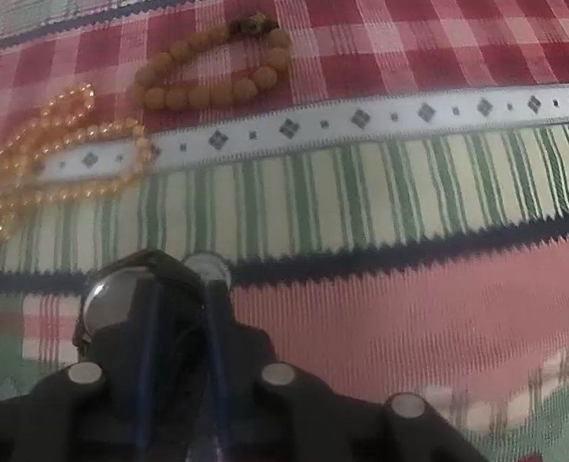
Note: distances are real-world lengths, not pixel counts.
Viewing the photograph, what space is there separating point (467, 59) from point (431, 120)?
0.151 feet

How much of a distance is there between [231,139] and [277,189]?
3.2 cm

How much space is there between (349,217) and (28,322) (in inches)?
5.94

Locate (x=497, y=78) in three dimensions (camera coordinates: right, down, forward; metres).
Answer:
(0.114, -0.072, 0.190)

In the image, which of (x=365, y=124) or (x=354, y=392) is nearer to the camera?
(x=354, y=392)

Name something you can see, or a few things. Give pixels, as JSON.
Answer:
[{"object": "watch", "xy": [118, 295]}]

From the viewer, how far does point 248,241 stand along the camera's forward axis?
0.573ft

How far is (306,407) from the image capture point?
6.7 centimetres

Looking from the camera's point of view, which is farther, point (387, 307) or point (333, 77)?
point (333, 77)

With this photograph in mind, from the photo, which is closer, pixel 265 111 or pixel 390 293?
pixel 390 293

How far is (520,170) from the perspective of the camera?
17.7cm

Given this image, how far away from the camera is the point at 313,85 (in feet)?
0.63

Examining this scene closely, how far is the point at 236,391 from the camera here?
7.1 centimetres

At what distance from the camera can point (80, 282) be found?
0.17m

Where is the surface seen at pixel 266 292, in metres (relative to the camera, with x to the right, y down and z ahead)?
(-0.007, 0.024, 0.169)

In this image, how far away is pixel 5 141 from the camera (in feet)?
0.64

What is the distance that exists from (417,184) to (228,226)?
83 mm

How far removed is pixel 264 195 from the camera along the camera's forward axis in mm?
179
